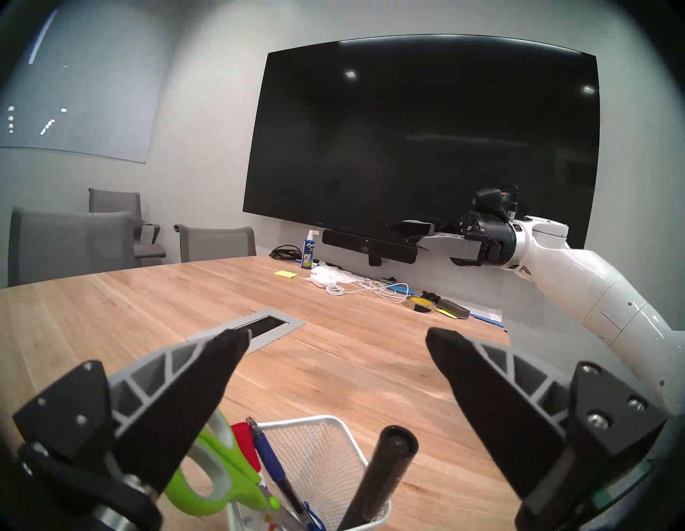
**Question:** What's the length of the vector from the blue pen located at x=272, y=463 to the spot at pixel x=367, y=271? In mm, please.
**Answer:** 1220

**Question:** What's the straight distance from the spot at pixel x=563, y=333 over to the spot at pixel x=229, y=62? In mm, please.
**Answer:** 2568

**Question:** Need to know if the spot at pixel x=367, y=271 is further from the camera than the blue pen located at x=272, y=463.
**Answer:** yes

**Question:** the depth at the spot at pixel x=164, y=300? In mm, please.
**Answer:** 608

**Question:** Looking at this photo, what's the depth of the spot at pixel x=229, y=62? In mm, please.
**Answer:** 1638

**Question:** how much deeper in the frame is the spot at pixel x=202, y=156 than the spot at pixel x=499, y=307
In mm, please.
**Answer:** 690

